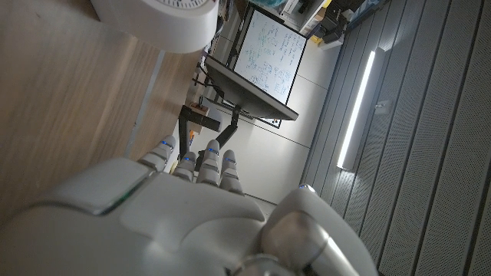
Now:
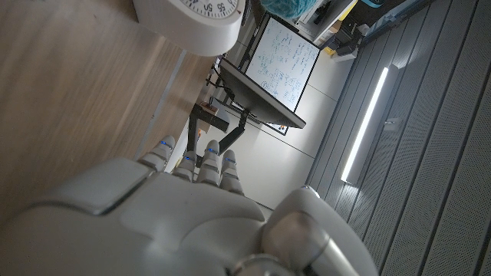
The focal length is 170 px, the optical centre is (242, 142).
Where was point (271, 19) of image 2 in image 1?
[256, 12]
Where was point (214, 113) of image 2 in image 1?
[205, 113]
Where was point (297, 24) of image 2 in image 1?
[282, 14]
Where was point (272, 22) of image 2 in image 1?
[257, 15]
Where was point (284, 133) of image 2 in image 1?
[278, 126]
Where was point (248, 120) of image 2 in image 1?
[240, 117]
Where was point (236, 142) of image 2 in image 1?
[230, 139]
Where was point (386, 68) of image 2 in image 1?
[373, 52]
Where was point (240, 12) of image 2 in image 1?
[215, 1]
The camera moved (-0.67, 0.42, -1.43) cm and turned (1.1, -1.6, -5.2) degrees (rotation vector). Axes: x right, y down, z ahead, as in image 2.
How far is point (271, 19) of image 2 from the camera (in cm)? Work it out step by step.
Match in image 1: (256, 12)
Lens distortion: small, but non-square pixels can throw off triangulation
Depth by eye ~ 211.5 cm
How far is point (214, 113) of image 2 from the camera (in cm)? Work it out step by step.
Match in image 1: (205, 113)
Lens distortion: small
With the camera's turn undone = (205, 113) rotated by (-1.1, 1.6, 5.2) degrees = (213, 114)
Parallax in x = 213 - 214 = -1 px, too small to triangulate
Depth by eye ~ 102.3 cm
